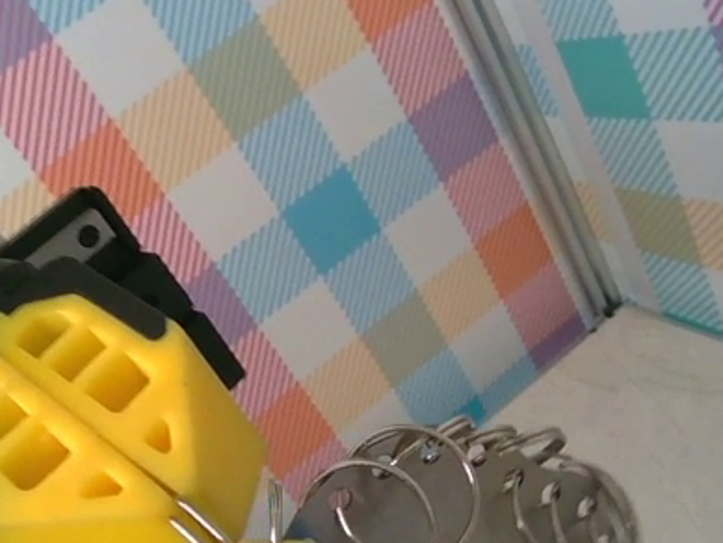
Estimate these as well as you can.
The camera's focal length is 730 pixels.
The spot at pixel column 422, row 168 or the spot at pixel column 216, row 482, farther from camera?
The spot at pixel column 422, row 168.
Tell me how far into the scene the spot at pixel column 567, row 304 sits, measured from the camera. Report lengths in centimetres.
97.5 centimeters.
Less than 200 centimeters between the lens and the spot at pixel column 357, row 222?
Yes.
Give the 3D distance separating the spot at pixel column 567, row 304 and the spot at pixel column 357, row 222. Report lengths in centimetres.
32.9 centimeters.
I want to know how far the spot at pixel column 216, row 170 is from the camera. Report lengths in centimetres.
72.6 centimeters.
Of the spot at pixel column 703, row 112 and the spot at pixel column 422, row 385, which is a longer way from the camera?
The spot at pixel column 422, row 385.
